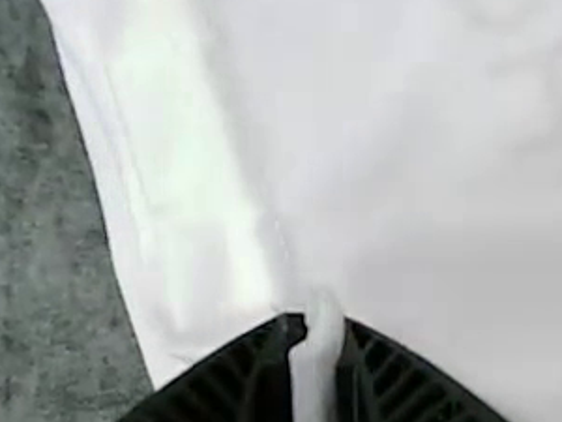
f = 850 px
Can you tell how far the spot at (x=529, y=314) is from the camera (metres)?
0.133 m
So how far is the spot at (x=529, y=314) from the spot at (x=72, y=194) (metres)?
0.079 m
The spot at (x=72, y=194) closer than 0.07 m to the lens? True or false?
false
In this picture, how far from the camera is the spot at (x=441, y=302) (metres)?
0.135 m
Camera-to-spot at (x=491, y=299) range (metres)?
0.134 m
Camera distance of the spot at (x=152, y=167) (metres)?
0.142 m
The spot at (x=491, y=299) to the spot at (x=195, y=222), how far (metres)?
0.049 m
